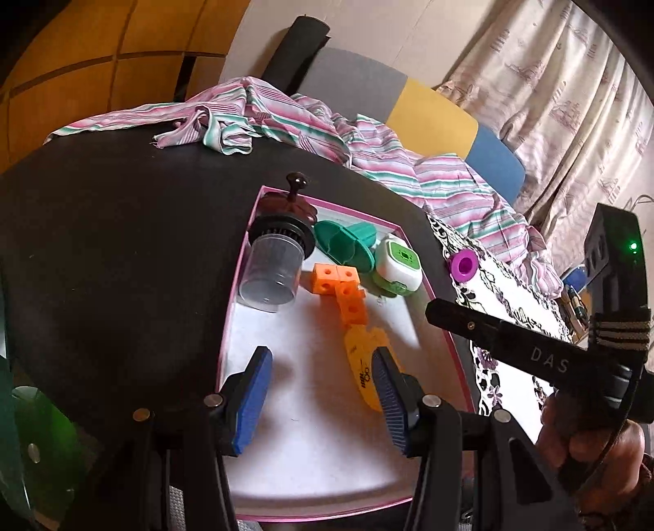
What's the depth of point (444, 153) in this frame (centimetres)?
78.4 centimetres.
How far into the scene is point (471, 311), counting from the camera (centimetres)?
13.9 centimetres.
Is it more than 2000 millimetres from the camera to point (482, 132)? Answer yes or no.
No.
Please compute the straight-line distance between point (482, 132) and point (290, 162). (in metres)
1.000 metres.
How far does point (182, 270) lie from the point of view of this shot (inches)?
7.4 inches.
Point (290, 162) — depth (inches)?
16.1 inches.
